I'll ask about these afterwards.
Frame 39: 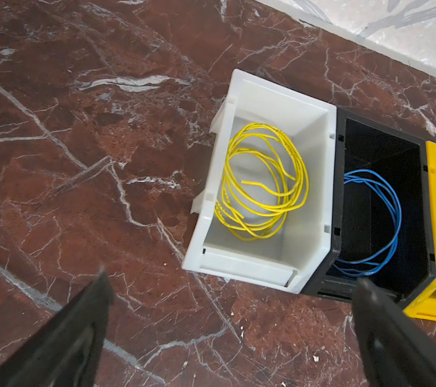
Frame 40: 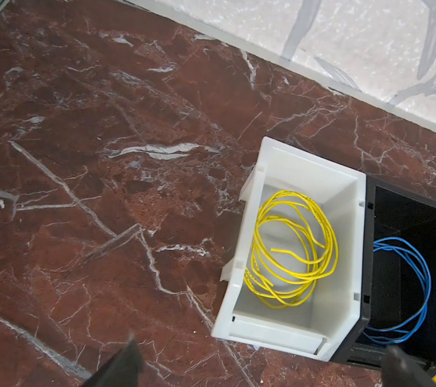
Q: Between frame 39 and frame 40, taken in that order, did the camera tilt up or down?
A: up
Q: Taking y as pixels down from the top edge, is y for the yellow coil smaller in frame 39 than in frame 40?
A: yes
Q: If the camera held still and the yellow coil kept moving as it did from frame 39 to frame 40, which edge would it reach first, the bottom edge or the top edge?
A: the bottom edge
